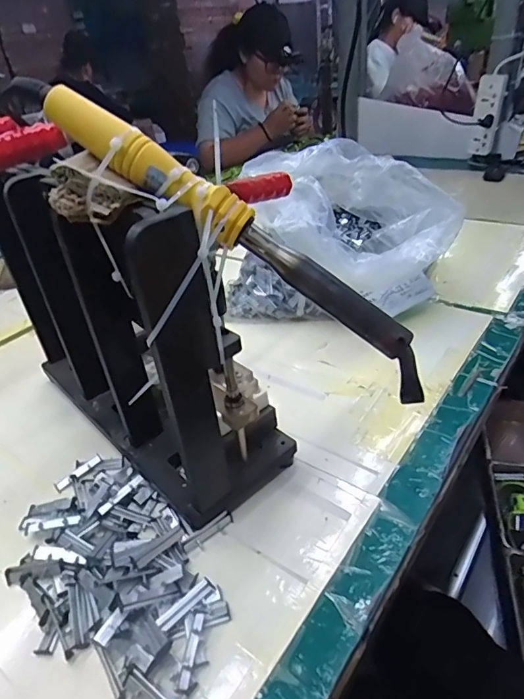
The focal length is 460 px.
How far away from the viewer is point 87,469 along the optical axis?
404 millimetres

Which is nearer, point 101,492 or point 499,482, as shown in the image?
point 101,492

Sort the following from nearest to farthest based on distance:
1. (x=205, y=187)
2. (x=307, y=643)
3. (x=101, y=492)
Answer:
1. (x=205, y=187)
2. (x=307, y=643)
3. (x=101, y=492)

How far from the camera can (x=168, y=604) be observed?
30.3 cm

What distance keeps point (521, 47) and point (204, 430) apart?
42.16 inches

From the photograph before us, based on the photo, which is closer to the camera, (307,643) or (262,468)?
(307,643)

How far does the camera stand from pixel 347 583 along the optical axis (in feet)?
1.02

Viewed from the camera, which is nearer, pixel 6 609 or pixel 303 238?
pixel 6 609

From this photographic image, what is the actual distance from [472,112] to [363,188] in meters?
0.69

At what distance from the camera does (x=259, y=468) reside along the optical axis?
37.7 centimetres

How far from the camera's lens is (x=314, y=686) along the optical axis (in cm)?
26.3

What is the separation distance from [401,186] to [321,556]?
0.45 meters

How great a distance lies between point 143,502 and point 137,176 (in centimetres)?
24.9

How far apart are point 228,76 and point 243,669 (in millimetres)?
1866

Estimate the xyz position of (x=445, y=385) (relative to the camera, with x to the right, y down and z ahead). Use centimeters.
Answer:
(18.3, 3.6, 46.2)

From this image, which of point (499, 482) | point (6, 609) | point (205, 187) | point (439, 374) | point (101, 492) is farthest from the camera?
point (499, 482)

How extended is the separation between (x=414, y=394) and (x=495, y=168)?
94.7cm

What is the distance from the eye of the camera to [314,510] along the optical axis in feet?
1.18

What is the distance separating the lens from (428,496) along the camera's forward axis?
360 millimetres

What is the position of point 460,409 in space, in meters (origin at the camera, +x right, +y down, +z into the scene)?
(0.186, 0.056, 0.434)

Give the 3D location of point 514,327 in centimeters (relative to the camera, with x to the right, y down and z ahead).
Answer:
(29.1, -2.5, 53.5)

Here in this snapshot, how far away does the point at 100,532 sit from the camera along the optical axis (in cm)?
35.2

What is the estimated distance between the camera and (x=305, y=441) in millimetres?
420
